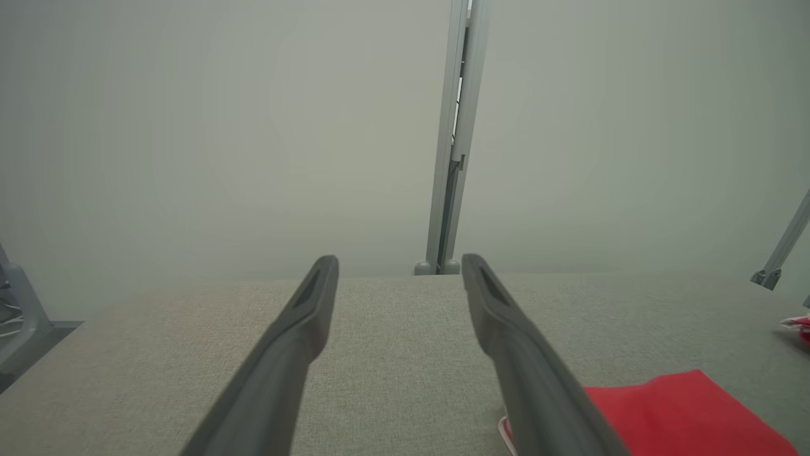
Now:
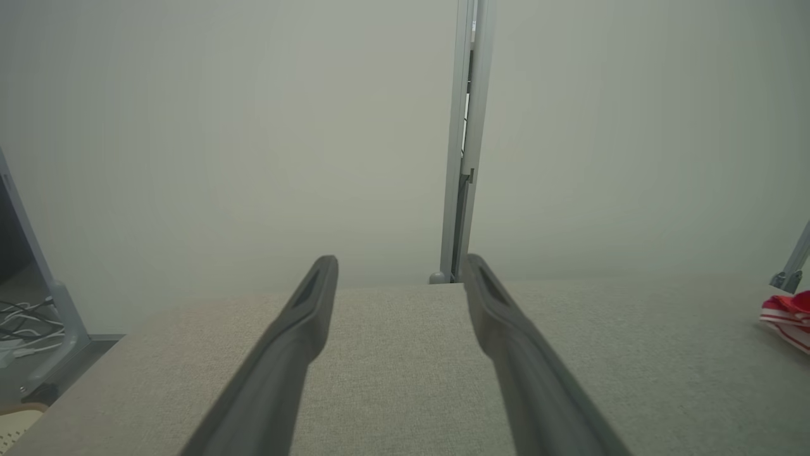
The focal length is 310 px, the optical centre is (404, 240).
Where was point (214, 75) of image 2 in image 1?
[185, 41]
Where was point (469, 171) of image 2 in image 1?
[460, 157]
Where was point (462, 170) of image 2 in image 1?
[453, 156]
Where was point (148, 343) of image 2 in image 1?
[101, 337]
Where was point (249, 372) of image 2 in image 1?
on the gripper
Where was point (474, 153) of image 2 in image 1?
[465, 139]
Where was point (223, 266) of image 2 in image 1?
[195, 252]
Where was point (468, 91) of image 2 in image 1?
[461, 75]
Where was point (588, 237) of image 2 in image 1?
[577, 230]
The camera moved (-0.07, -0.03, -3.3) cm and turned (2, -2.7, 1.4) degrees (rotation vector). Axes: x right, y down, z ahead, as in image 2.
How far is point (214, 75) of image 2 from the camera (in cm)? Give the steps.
Match in image 1: (185, 41)
Lens distortion: too large to triangulate
Estimated depth ≈ 60.7 cm
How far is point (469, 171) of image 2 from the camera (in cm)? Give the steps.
Match in image 1: (460, 157)
Lens distortion: small
Without the rotation = (460, 157) rotated by (-2, 2.7, -1.4) degrees = (473, 166)
Shift in y = 166 - 171 = -5 px, too small to triangulate
Estimated depth ≈ 72.8 cm
